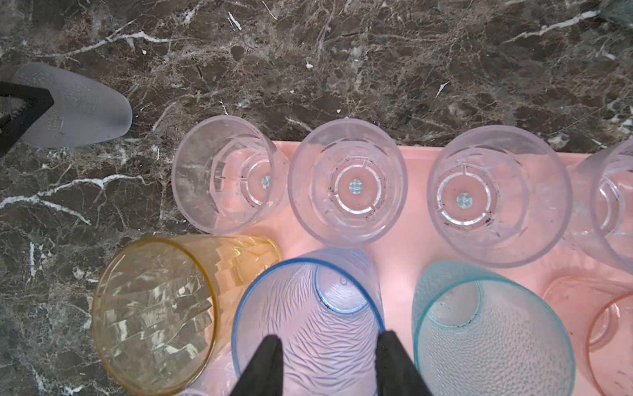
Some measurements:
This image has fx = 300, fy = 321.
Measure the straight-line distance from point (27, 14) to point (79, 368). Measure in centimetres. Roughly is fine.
Just about 43 cm.
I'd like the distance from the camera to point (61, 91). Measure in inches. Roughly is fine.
About 11 in.
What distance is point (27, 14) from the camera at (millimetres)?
Looks like 402 mm.
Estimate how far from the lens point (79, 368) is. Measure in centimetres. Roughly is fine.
Estimated at 37 cm.
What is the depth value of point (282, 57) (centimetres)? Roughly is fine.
Roughly 32 cm from the viewpoint.
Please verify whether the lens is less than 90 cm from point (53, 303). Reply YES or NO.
YES
